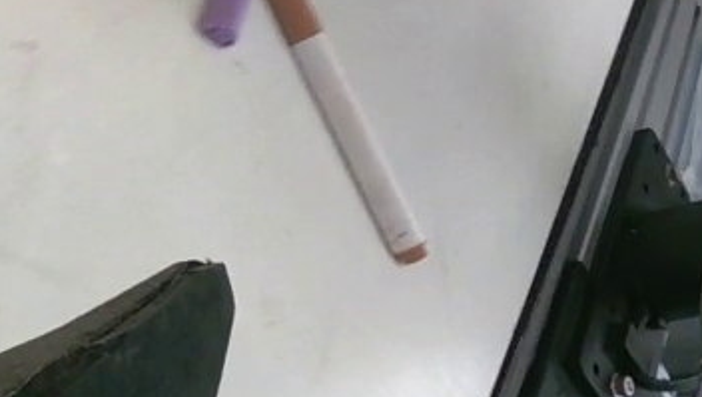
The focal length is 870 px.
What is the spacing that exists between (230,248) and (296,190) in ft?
0.121

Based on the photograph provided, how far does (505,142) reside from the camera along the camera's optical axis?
0.413m

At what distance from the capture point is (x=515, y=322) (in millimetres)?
400

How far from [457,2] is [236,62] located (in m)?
0.150

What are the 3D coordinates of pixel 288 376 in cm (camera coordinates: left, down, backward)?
(1.8, 5.7, -28.5)

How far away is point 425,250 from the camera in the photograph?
0.334 m

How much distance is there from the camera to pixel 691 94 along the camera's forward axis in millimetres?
618

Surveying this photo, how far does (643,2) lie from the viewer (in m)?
0.649

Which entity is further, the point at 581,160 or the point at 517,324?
the point at 581,160

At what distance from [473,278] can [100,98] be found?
17.7cm

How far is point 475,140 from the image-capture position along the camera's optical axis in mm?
395

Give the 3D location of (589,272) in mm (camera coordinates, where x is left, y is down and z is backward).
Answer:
(-125, 39, -441)

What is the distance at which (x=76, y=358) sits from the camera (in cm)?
10.4

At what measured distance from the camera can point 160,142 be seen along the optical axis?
0.269m

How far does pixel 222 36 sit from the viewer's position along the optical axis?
290mm

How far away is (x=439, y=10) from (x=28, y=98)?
20.8 centimetres

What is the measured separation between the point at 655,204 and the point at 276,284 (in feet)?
0.978

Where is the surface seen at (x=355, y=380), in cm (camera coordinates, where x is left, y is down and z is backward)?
(-0.4, 6.3, -30.5)

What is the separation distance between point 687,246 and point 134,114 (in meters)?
0.296
